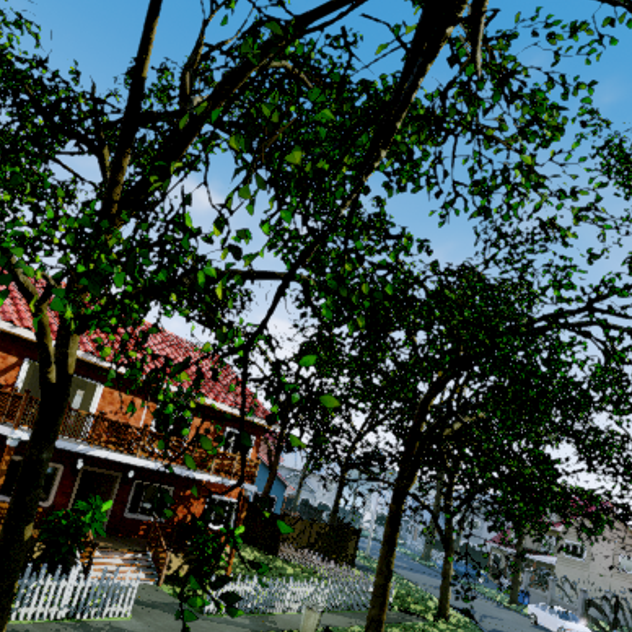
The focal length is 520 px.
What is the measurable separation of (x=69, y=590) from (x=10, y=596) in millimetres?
4188

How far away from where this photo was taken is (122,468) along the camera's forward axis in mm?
18398

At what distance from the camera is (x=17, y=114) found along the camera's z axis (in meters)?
10.4

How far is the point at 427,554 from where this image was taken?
54.5 m

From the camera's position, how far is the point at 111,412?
712 inches

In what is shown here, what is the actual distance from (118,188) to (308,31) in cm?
730

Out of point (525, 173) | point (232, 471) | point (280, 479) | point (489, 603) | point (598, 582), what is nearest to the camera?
point (525, 173)

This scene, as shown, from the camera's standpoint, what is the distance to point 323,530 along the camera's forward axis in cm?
3123

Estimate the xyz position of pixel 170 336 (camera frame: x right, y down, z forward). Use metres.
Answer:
(-7.44, 1.11, 25.38)

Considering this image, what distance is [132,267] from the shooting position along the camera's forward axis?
2.66 m

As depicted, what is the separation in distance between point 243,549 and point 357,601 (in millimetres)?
7432

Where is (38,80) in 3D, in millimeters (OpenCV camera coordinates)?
(-5546, -4612, 10106)

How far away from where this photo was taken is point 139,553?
1643cm

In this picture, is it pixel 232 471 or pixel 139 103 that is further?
pixel 232 471

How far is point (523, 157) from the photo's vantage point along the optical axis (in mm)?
5204

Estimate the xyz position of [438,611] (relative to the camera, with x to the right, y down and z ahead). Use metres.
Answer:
(5.76, 14.33, 24.88)

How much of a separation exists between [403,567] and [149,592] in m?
33.8

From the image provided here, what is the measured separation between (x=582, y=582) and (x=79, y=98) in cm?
5344

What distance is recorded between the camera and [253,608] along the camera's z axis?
16.2 m

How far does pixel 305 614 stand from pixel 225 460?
5897 millimetres

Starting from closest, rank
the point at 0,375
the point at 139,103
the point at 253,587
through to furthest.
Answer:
the point at 139,103
the point at 0,375
the point at 253,587

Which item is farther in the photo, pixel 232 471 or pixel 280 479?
pixel 280 479

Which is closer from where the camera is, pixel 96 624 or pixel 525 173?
pixel 525 173
